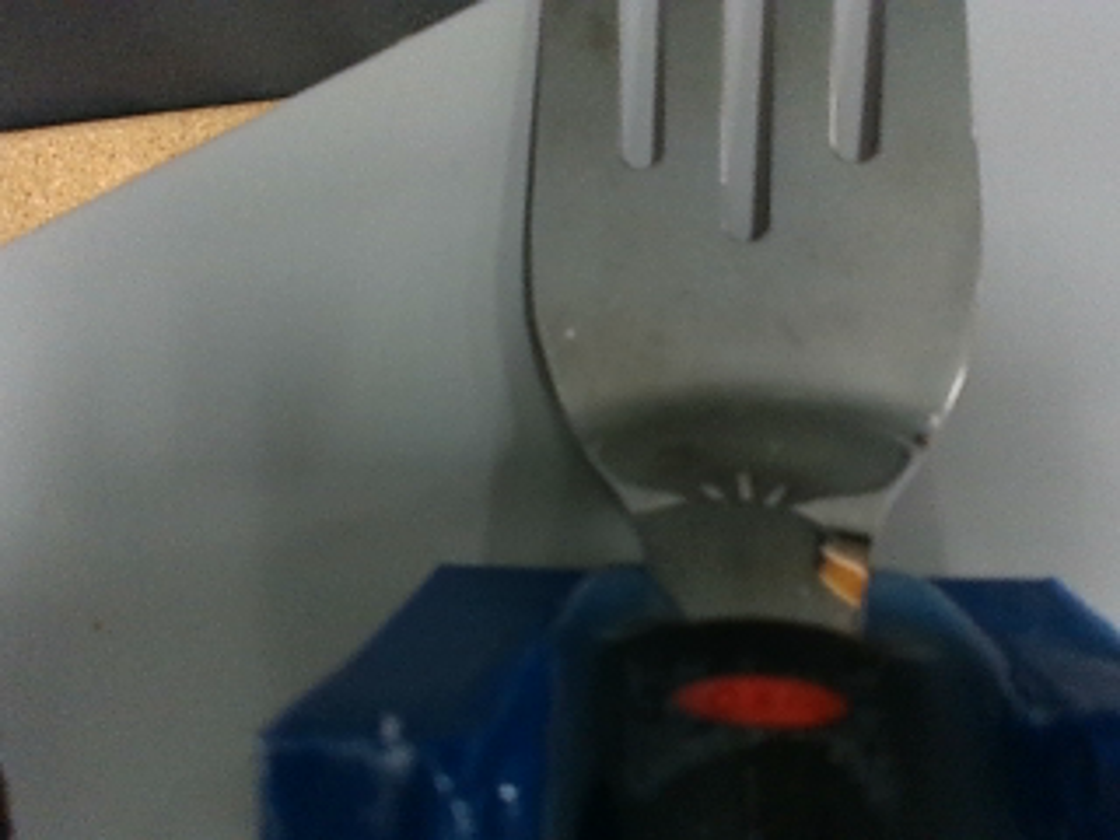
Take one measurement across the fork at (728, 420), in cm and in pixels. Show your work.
Real span ≈ 3.2 cm
Edge pixels: (568, 420), (939, 420)
Span in pixels = 939 − 568 = 371 px
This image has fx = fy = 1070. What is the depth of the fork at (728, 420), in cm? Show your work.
Depth = focal length × real span ÷ span in pixels = 1070 × 3.2 ÷ 371 = 9.2 cm
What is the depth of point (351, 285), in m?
0.107
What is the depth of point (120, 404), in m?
0.107
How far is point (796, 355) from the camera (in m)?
0.095
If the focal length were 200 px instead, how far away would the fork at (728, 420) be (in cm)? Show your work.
Depth = focal length × real span ÷ span in pixels = 200 × 3.2 ÷ 371 = 1.7 cm
